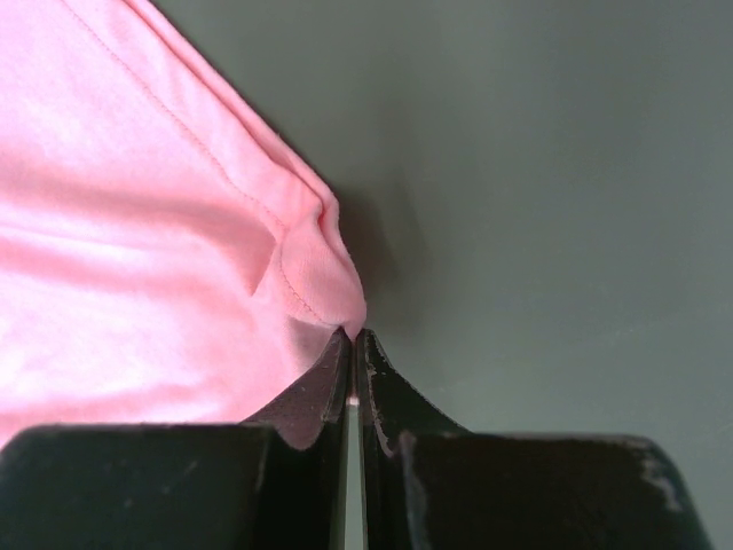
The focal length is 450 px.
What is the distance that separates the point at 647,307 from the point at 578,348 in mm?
25

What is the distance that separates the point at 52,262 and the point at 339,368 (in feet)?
0.498

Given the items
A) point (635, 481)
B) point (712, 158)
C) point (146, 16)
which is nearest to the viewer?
point (635, 481)

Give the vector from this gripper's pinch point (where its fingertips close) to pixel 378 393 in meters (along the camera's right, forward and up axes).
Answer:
(0.006, -0.057, -0.003)

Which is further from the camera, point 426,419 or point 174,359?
point 174,359

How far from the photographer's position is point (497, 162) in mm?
144

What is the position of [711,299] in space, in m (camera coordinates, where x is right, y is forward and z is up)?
(0.108, 0.139, -0.007)

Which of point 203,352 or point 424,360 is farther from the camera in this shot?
point 203,352

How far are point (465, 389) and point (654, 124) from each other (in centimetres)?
10.5

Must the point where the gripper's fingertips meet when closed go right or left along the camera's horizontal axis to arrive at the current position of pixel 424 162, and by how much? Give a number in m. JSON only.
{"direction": "right", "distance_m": 0.023}

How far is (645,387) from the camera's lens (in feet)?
0.493

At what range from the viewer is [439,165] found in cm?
14.8

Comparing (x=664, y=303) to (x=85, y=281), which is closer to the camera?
(x=664, y=303)

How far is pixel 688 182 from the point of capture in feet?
0.436

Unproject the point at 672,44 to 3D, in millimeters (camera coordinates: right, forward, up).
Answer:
(87, 125, 66)

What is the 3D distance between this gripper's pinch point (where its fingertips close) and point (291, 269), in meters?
0.033

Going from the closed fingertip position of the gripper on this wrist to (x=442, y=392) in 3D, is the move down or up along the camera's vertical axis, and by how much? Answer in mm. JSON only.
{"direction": "down", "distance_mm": 22}

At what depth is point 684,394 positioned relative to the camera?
0.486 feet

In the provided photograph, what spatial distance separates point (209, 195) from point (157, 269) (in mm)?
39

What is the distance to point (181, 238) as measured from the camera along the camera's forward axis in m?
0.169

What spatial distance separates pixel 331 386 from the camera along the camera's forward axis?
0.312ft

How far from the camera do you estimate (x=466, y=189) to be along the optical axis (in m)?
0.148

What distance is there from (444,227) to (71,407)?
19.4 cm

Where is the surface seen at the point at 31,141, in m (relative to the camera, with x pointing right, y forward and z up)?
(-0.131, 0.174, 0.054)

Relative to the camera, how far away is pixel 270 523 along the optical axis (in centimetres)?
3.3

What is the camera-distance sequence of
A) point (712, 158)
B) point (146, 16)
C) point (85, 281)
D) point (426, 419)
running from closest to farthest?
1. point (426, 419)
2. point (712, 158)
3. point (146, 16)
4. point (85, 281)

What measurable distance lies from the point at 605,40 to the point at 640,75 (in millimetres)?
14
